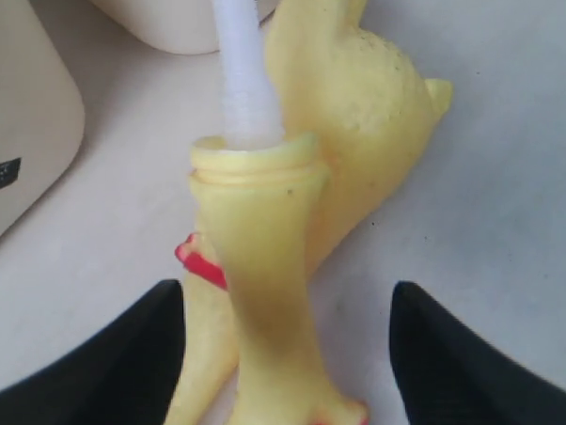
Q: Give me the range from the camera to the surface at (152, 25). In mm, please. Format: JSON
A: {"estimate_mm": 253}
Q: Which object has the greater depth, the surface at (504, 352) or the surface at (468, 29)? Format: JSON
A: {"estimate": "surface at (468, 29)"}
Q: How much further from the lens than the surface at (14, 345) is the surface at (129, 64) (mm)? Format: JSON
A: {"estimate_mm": 54}
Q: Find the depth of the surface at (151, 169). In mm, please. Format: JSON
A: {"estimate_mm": 244}
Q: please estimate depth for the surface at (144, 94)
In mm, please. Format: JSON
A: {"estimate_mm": 261}
